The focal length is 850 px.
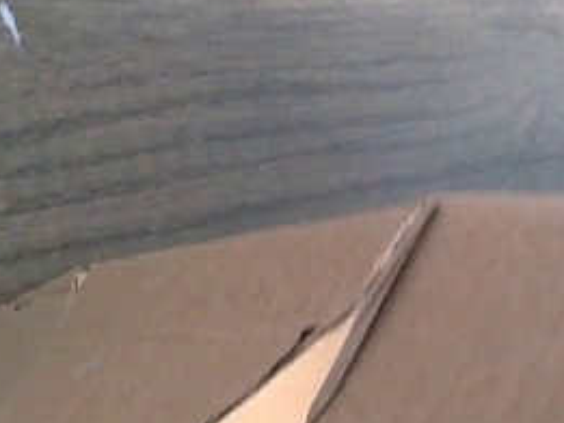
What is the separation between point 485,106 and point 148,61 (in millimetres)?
168

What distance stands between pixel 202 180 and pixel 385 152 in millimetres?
86

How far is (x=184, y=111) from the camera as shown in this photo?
266mm

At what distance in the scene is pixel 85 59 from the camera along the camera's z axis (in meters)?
0.248

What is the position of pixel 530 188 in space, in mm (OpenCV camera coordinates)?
(113, -10, 378)

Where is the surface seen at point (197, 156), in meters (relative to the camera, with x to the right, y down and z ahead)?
(-0.026, -0.017, 0.266)

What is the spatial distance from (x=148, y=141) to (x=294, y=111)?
0.201ft

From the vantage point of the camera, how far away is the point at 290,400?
0.858 feet

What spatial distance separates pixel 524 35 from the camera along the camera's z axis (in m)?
0.401

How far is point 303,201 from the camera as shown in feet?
0.947

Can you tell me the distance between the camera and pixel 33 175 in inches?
9.08

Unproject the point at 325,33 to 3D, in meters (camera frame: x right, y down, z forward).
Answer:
(0.016, -0.065, 0.313)

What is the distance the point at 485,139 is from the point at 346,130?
0.277 ft

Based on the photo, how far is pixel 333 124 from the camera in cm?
30.6

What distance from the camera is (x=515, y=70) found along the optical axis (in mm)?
389

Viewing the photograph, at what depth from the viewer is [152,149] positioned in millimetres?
256
